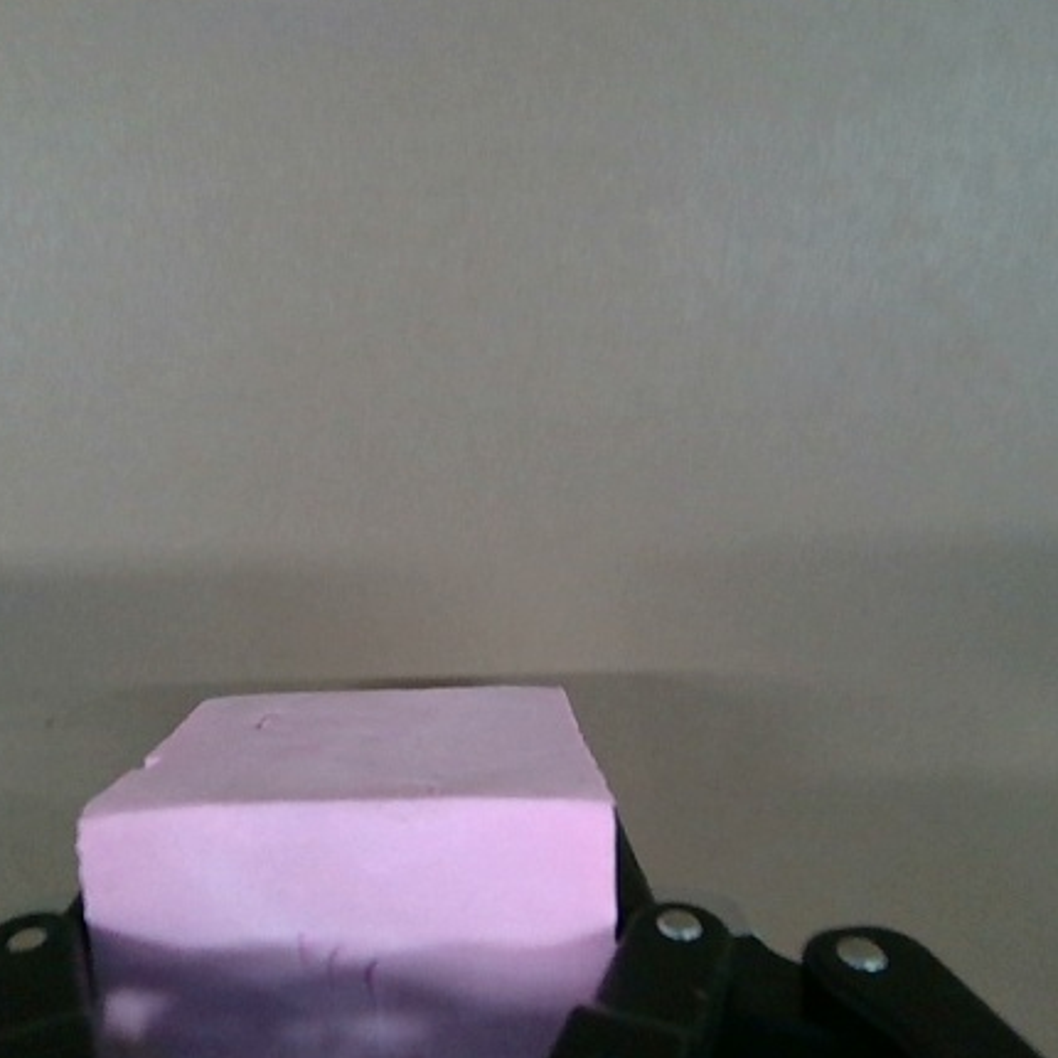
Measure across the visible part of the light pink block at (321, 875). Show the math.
Actual span: about 6.2 cm
Opposite edges: (82, 875), (613, 875)
Span in the image = 613 - 82 = 531 px
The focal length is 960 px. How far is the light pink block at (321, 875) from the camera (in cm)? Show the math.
Depth = focal length * actual span / span in the image = 960 * 6.2 / 531 = 11.2 cm
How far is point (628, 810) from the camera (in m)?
0.207
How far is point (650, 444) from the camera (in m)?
0.204
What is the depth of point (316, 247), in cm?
20.5
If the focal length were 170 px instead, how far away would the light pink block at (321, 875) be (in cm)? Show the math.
Depth = focal length * actual span / span in the image = 170 * 6.2 / 531 = 2.0 cm
